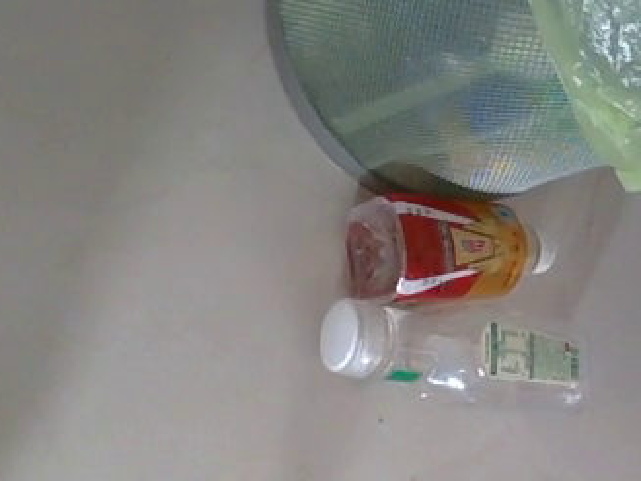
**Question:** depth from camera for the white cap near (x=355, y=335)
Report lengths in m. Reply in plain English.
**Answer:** It's about 0.385 meters away.

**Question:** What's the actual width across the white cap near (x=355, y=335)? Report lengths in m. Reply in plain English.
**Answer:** Around 0.037 meters, I'd say.

